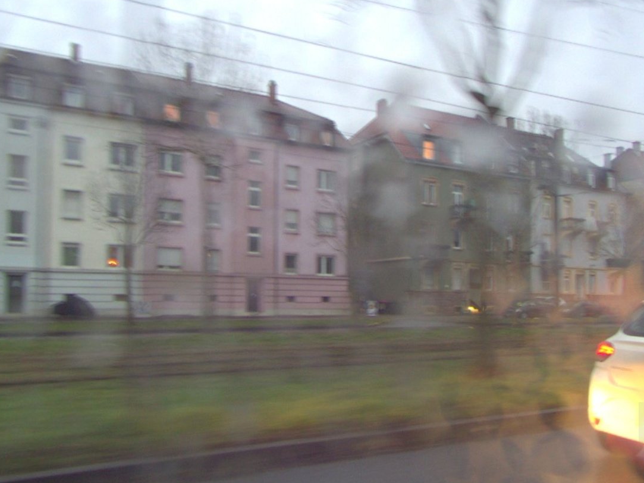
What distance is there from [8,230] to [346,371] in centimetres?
3027

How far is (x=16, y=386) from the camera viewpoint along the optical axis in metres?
7.81

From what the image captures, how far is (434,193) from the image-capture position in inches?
1973

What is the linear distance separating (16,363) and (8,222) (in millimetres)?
26260

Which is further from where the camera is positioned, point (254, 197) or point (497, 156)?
point (254, 197)

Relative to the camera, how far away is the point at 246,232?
40688mm

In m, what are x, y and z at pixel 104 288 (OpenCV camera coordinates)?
(-13.49, 2.82, 35.60)

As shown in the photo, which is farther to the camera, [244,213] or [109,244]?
[244,213]

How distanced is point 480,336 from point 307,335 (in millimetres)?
9574

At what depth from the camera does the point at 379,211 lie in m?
51.3

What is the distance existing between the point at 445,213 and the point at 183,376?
4377cm

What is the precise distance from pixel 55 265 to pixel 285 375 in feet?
98.2

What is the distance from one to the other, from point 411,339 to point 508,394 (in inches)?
374

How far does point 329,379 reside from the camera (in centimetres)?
788

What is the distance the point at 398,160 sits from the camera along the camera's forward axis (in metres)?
49.5

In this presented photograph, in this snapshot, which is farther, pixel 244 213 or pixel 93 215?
pixel 244 213

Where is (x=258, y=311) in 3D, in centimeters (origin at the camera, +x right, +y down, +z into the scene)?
(-437, 474, 4045)

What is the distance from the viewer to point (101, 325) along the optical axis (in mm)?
26937

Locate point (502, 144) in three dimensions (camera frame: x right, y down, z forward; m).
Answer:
(2.33, -1.20, 7.78)

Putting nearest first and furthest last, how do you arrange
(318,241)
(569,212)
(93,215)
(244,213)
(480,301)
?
(480,301), (93,215), (244,213), (318,241), (569,212)

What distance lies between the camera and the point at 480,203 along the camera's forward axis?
796cm

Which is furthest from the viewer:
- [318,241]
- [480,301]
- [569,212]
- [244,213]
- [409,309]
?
[569,212]

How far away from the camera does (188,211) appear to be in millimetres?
38810
